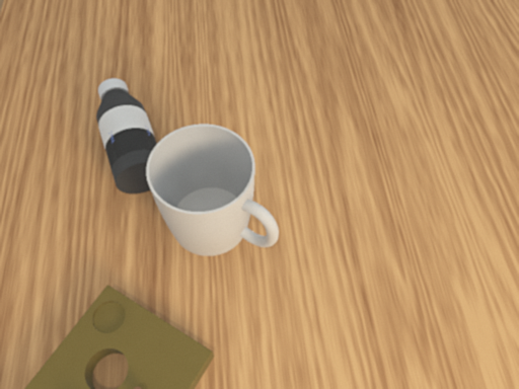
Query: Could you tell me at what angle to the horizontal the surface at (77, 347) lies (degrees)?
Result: 0°
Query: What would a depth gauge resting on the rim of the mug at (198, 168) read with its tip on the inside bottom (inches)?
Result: 3.5 in
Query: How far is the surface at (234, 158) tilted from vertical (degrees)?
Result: 2°
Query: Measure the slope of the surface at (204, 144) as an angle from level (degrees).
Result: 88°
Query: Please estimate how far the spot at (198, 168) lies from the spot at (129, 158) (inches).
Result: 2.5 in
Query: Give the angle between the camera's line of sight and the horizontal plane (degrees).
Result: 60°
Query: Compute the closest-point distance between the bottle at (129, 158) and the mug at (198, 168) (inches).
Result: 0.7 in
